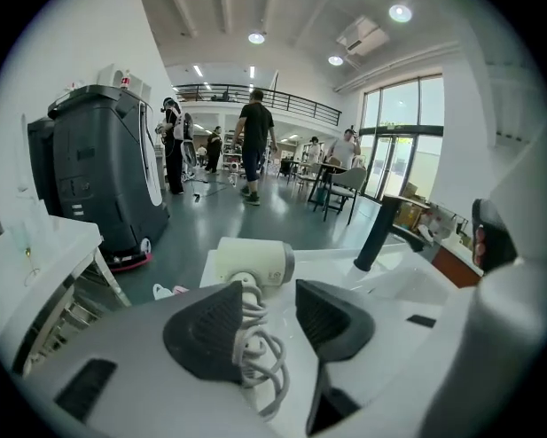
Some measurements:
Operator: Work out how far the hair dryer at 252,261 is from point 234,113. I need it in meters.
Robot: 6.09 meters
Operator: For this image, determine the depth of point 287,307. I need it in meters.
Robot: 0.19 meters
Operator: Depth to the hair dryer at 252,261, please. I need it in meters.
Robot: 0.18 meters
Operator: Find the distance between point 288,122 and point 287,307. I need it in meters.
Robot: 6.20 meters
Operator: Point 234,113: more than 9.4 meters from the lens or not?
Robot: no
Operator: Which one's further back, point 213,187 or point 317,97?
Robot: point 317,97
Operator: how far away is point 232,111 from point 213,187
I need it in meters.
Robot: 4.07 meters
